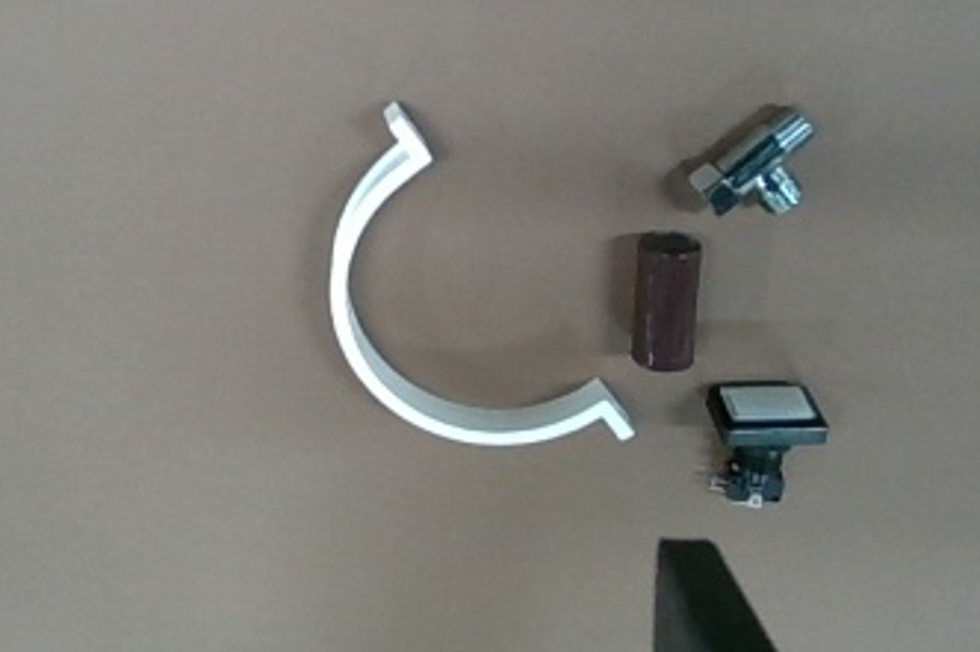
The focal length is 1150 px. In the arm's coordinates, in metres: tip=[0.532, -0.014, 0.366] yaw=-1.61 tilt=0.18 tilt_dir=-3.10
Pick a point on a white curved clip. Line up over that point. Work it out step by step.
White curved clip: pixel (541, 423)
Spot straight below the gripper: (352, 90)
Offset right in the picture ≈ 0.088 m
Offset up in the picture ≈ -0.166 m
Picture right, in the arm's axes = (cos(yaw), sin(yaw)) = (cos(-1.61), sin(-1.61)) = (-0.039, -0.999)
Picture up, in the arm's axes = (-sin(yaw), cos(yaw)) = (0.999, -0.039)
Move = offset right · picture right + offset up · picture up = 0.088 · (-0.039, -0.999) + (-0.166) · (0.999, -0.039) = (-0.169, -0.081) m
New position = tip + move = (0.532, -0.014) + (-0.169, -0.081) = (0.363, -0.095) m
Distance to move = √((-0.169)² + (-0.081)²) = 0.187 m
Lined up before the move (within 0.02 m)? 0.187 ≥ 0.02, so no
